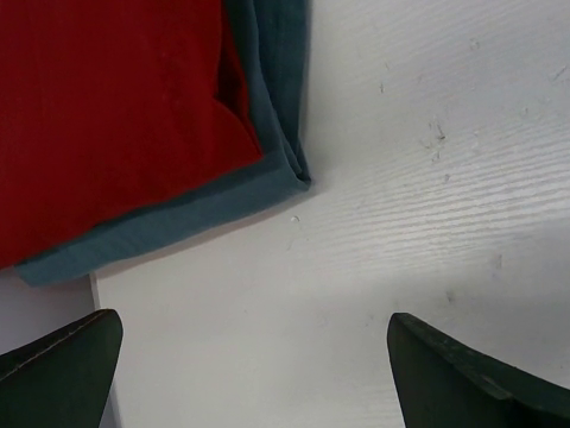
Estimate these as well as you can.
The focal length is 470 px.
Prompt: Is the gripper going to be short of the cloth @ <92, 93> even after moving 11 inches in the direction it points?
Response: no

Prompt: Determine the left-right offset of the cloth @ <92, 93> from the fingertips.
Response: left: 9.1 centimetres

